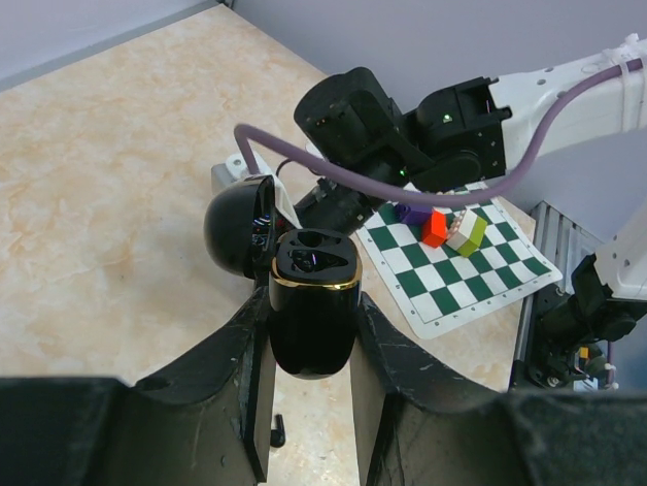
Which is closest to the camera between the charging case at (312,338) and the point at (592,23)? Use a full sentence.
Weighing the charging case at (312,338) against the point at (592,23) for camera distance, the nearer is the charging case at (312,338).
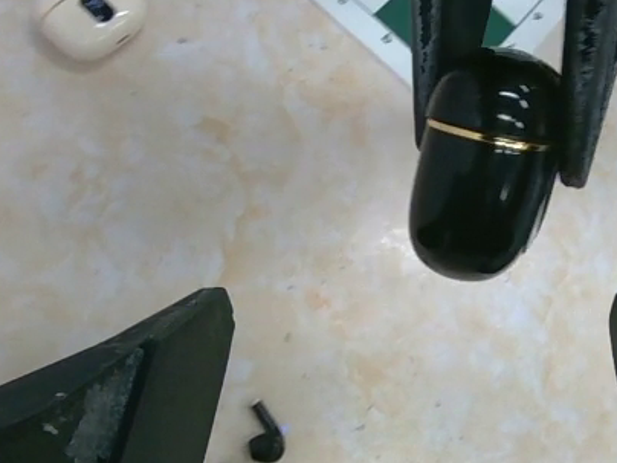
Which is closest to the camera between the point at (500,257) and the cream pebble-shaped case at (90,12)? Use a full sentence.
Weighing the point at (500,257) against the cream pebble-shaped case at (90,12) for camera distance, the nearer is the point at (500,257).
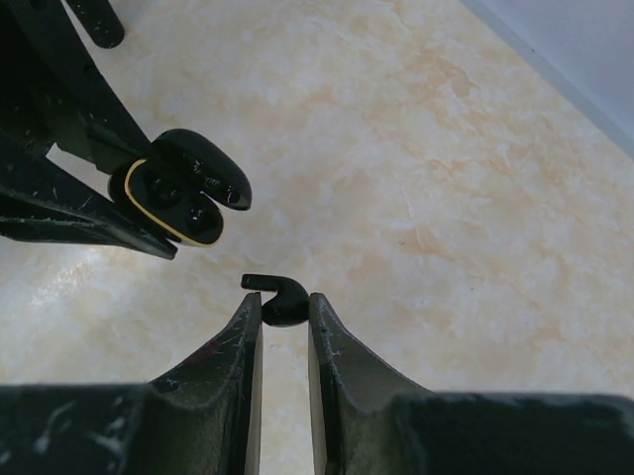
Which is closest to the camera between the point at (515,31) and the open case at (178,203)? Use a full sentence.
Weighing the point at (515,31) against the open case at (178,203) for camera distance, the nearer is the open case at (178,203).
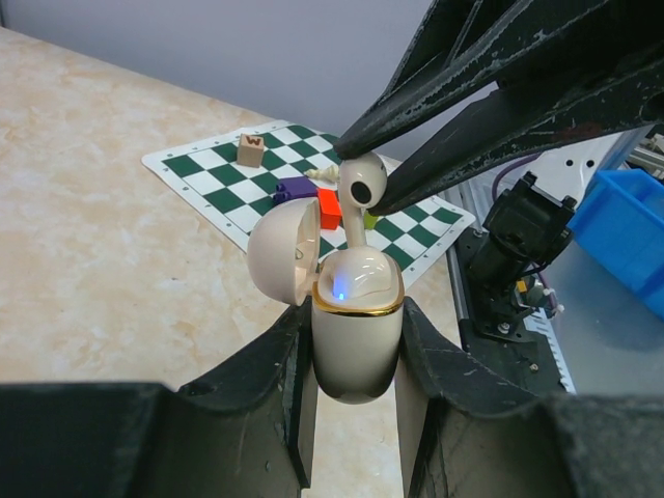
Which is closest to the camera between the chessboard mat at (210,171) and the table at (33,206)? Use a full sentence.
Weighing the chessboard mat at (210,171) against the table at (33,206) for camera distance, the nearer is the table.
